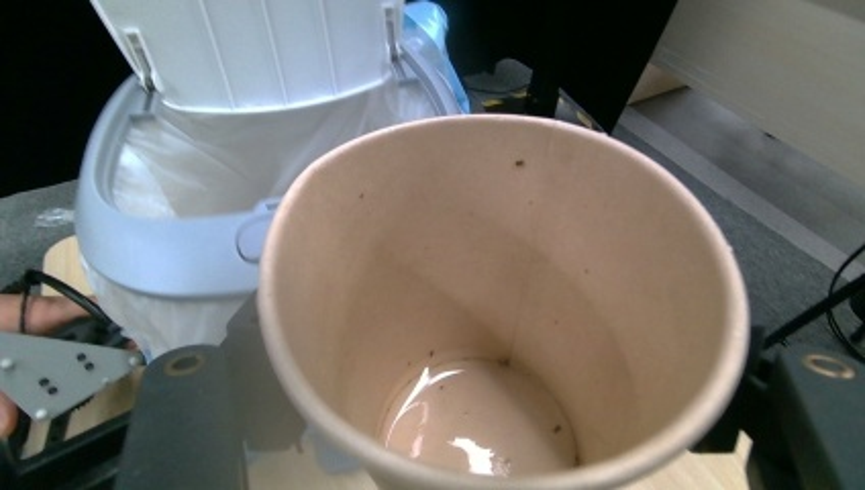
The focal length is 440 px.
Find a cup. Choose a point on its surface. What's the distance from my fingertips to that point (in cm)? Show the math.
Where the fingertips would meet: at (466, 278), depth: about 11.2 cm
Cup: at (502, 301), depth: about 15.5 cm
Forward = object depth - fingertip depth = 15.5 - 11.2 = 4.3 cm
Right of the fingertips: about 1.6 cm
Down from the fingertips: about 1.1 cm
Total distance = sqrt(forward^2 + right^2 + down^2) = sqrt(4.3^2 + 1.6^2 + 1.1^2) = 4.7 cm
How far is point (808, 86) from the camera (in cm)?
124.3
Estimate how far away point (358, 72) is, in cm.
29.2
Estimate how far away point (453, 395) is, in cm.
16.1
